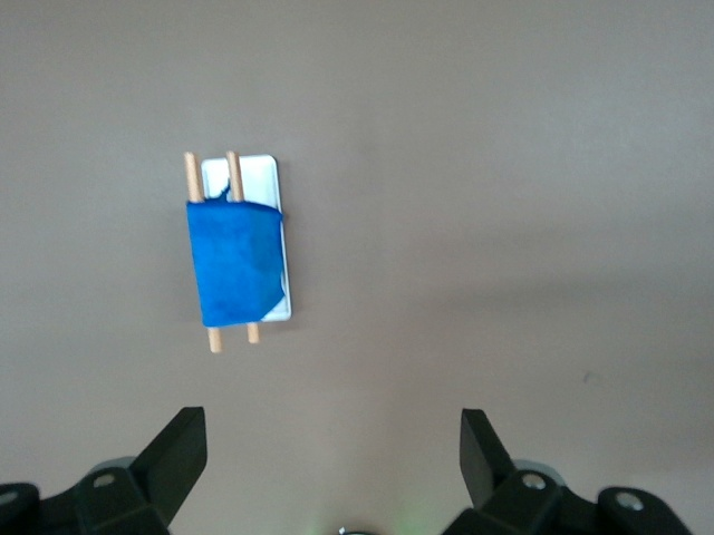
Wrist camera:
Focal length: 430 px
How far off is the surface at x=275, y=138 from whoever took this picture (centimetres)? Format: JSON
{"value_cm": 61.7}
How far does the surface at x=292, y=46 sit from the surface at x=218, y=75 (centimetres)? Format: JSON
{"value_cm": 11.3}
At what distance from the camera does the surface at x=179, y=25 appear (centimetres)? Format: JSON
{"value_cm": 59.5}
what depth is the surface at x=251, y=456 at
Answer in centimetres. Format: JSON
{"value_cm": 69.8}
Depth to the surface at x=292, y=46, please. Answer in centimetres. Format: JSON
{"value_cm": 59.6}
